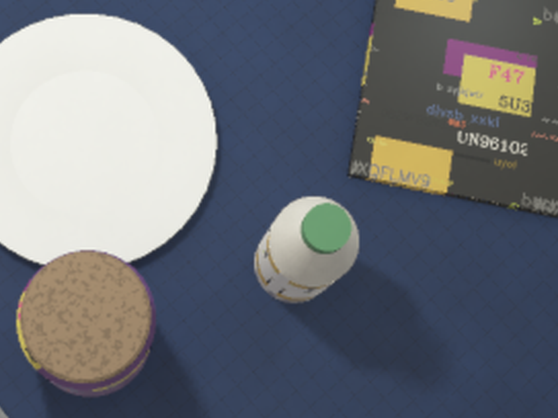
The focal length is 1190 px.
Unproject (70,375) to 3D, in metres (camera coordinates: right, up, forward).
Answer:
(-0.126, -0.101, 0.725)

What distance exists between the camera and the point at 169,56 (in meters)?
0.90

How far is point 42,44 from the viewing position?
2.926 feet

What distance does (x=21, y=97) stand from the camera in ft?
2.92

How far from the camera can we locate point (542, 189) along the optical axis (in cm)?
92.1

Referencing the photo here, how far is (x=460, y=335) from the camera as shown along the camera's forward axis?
903 mm

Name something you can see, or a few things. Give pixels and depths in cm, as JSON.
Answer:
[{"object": "jar", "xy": [87, 322], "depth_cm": 73.3}, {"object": "book", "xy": [476, 50], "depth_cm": 93.6}]

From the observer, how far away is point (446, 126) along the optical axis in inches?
36.26

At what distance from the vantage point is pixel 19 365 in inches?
33.79

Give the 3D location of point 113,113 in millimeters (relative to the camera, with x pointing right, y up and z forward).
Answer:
(-125, 72, 897)

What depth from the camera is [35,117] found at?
0.89 m
